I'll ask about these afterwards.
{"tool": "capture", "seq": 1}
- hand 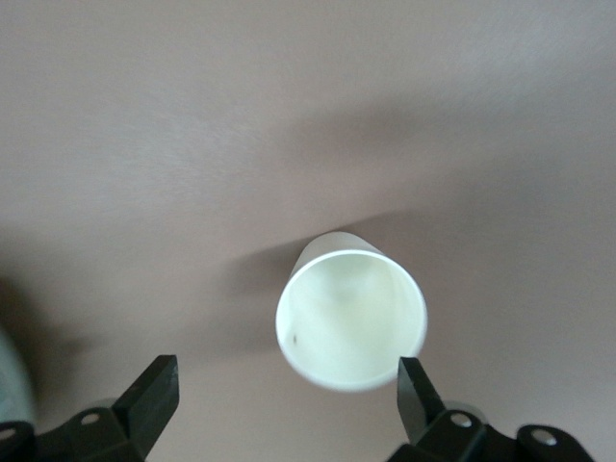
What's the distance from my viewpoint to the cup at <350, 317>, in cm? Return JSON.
{"value_cm": 25.2}
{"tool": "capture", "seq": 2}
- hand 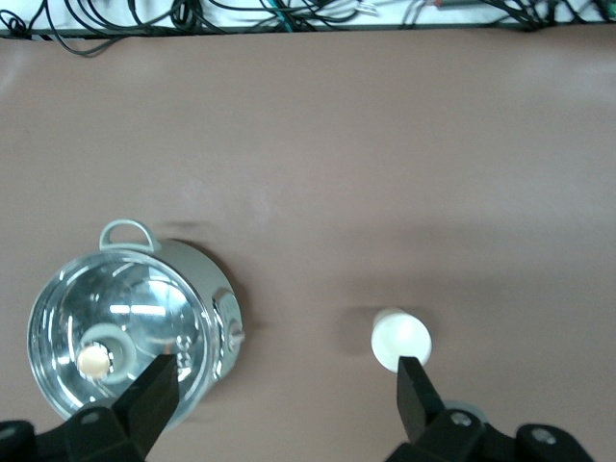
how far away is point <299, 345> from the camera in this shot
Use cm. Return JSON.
{"value_cm": 58.7}
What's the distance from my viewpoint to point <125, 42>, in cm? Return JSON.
{"value_cm": 58.2}
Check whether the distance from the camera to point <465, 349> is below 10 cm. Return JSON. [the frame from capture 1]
{"value": false}
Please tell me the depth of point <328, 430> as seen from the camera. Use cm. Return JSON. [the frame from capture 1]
{"value_cm": 30.1}
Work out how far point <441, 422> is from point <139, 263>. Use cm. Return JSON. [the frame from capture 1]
{"value_cm": 22.8}
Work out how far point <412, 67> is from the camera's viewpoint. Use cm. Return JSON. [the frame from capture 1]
{"value_cm": 23.7}
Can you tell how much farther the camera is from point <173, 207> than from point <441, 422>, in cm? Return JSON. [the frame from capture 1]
{"value_cm": 15.1}
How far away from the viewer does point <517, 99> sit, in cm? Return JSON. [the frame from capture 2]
{"value_cm": 54.9}
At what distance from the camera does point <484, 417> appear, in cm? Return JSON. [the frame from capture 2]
{"value_cm": 57.3}
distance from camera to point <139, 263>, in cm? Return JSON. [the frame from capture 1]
{"value_cm": 26.5}
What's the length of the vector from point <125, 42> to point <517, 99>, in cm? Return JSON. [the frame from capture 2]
{"value_cm": 60.8}
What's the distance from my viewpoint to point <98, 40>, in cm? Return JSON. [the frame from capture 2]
{"value_cm": 58.7}
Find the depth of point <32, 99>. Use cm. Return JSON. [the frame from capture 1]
{"value_cm": 23.7}
